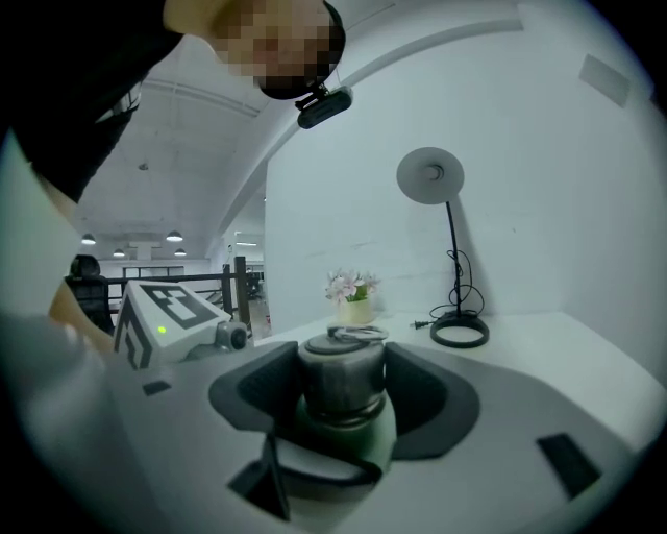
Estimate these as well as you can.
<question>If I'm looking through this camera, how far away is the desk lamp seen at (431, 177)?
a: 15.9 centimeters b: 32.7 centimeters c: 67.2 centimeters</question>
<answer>b: 32.7 centimeters</answer>
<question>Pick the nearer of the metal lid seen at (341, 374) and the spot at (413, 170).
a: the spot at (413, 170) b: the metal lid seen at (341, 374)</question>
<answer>b: the metal lid seen at (341, 374)</answer>
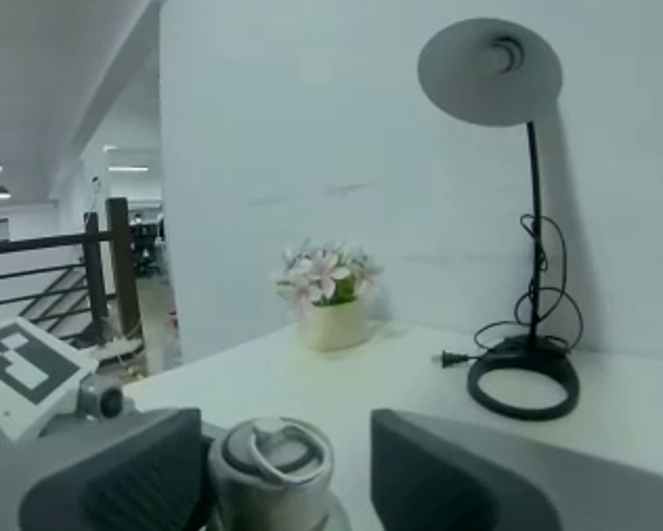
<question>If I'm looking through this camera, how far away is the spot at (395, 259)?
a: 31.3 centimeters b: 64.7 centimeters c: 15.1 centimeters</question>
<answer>b: 64.7 centimeters</answer>
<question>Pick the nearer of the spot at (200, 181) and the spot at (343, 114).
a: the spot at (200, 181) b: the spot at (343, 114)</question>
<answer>b: the spot at (343, 114)</answer>
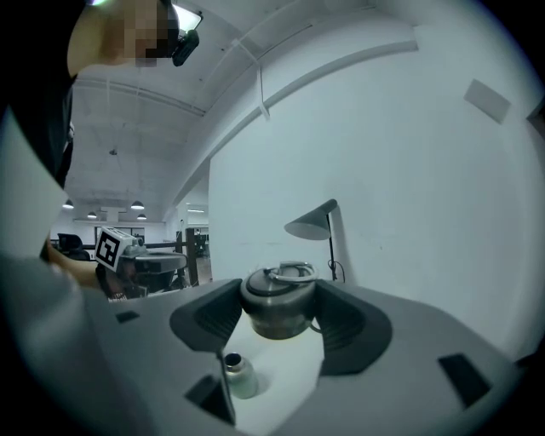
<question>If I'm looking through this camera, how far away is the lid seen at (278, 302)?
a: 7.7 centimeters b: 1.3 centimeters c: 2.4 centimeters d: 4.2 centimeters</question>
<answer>a: 7.7 centimeters</answer>
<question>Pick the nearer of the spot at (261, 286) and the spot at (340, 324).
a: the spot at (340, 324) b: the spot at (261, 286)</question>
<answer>a: the spot at (340, 324)</answer>
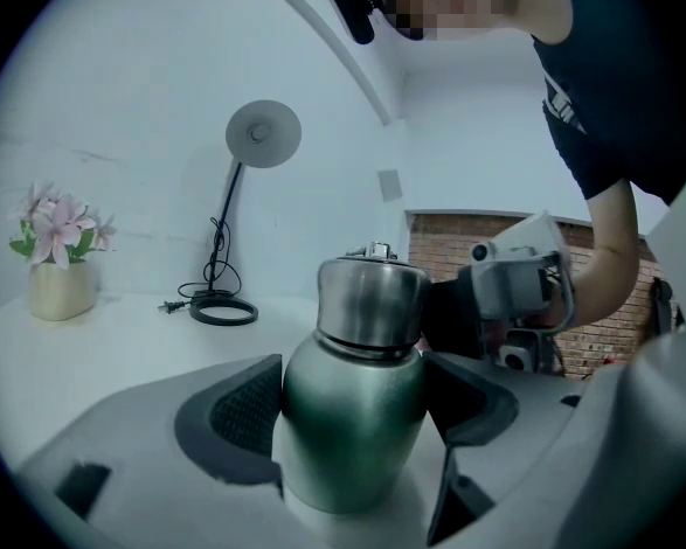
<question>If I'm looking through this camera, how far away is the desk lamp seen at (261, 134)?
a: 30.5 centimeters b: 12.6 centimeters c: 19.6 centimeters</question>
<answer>a: 30.5 centimeters</answer>
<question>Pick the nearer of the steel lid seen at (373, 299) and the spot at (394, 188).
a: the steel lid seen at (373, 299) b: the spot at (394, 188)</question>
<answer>a: the steel lid seen at (373, 299)</answer>
